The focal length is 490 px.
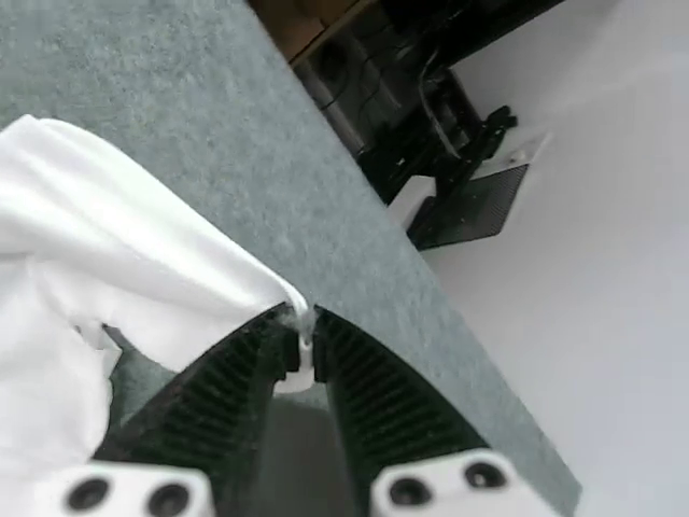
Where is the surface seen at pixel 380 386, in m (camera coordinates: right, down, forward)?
(0.009, 0.028, 0.102)

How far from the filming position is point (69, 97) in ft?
1.013

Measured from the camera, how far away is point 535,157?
1.042 metres

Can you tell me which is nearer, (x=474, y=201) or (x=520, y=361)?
(x=520, y=361)

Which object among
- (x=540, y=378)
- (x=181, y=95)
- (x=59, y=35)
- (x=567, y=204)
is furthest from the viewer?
(x=567, y=204)

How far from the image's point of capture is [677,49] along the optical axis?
3.038 feet

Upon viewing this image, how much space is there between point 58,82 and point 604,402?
0.675 m

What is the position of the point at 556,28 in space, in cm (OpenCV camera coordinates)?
(45.0, -46.3, 101.4)

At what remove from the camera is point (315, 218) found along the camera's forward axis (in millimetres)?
402

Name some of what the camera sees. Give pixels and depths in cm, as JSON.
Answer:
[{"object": "bench", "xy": [216, 120], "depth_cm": 36.7}]

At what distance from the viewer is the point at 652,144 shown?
0.854 m

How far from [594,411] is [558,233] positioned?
0.343 metres

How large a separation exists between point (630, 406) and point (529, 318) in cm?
20.7

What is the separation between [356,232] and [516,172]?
734mm

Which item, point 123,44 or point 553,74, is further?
point 553,74

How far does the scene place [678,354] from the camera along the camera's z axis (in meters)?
0.606

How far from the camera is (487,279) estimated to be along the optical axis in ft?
2.958

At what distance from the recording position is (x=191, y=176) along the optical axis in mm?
347
